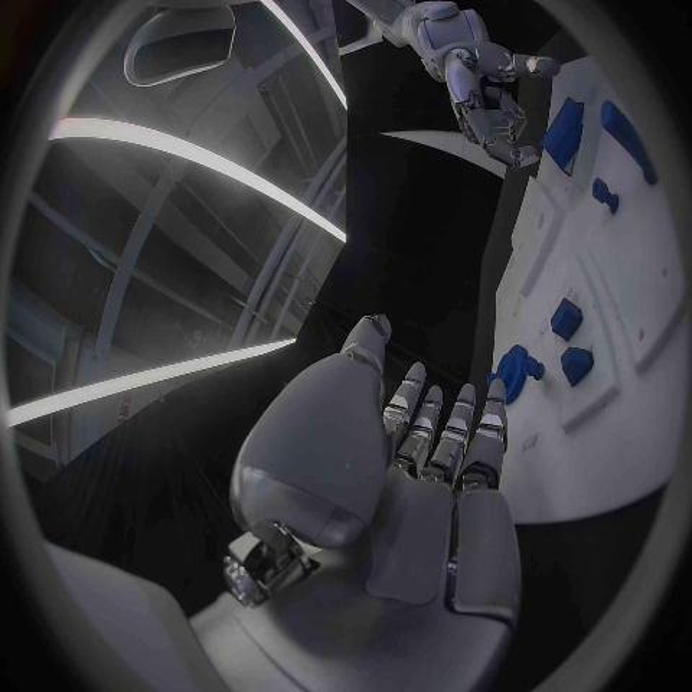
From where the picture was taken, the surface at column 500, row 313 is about 24 centimetres away.
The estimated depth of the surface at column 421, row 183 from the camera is 100 centimetres.
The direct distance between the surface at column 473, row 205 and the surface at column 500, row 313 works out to 101 centimetres.
